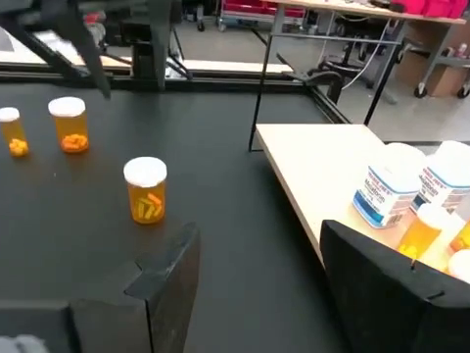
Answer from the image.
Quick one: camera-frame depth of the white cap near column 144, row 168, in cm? 34.2 cm.
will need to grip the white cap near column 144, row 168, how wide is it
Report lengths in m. 0.045 m.
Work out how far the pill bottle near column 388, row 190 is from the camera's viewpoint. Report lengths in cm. 31.2 cm.
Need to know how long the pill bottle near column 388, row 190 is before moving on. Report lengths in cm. 9.0 cm.
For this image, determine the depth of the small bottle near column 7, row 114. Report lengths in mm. 402 mm.
